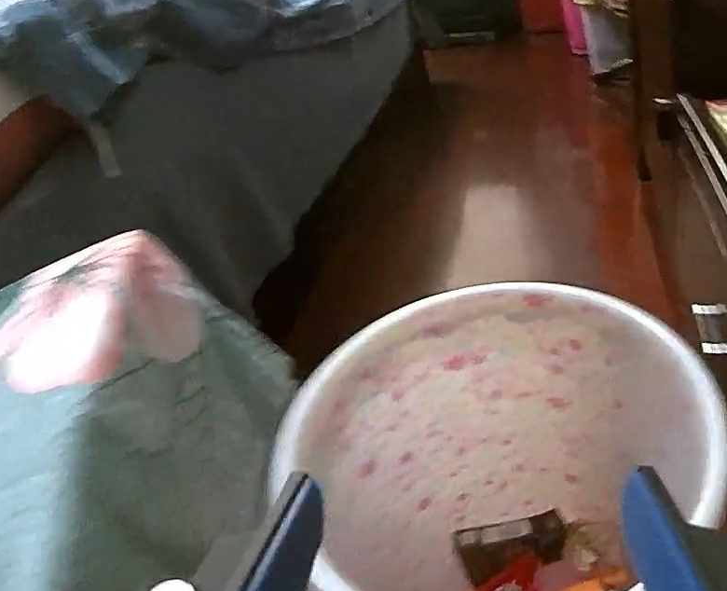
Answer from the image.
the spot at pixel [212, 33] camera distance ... 76.9 cm
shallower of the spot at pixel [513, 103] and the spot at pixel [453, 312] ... the spot at pixel [453, 312]
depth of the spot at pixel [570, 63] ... 199.9 cm
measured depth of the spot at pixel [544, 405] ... 37.5 cm
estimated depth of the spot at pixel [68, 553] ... 17.7 cm
